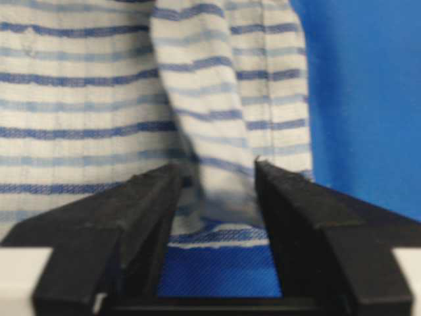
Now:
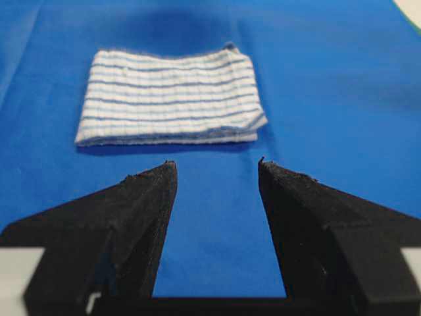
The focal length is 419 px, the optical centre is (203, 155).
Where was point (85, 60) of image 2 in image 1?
out of view
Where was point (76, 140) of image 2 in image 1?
out of view
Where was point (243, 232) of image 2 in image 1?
out of view
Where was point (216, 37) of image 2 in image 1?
out of view
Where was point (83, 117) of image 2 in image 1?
out of view
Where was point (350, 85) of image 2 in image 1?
out of view
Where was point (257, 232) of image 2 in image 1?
out of view
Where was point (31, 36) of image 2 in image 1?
out of view
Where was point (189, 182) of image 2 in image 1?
out of view
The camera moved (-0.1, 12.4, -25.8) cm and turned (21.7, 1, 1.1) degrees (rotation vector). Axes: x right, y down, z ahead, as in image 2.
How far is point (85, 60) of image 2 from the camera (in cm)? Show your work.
In image 1: out of view, so can't triangulate
Depth ≈ 51.3 cm
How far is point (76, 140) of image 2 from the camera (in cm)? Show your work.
In image 1: out of view, so can't triangulate
Depth ≈ 40.8 cm
